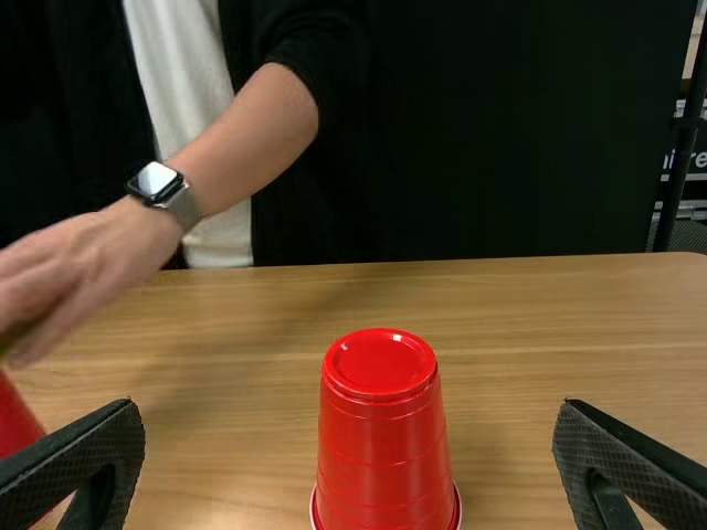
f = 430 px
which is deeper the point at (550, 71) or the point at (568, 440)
The point at (550, 71) is further.
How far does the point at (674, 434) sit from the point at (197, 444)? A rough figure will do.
The distance is about 363 mm.
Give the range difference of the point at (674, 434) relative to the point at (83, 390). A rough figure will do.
Around -91 mm, I think.
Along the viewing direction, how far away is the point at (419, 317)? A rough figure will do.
492 mm or so.
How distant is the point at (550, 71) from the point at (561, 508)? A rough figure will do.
Roughly 533 mm in a straight line.
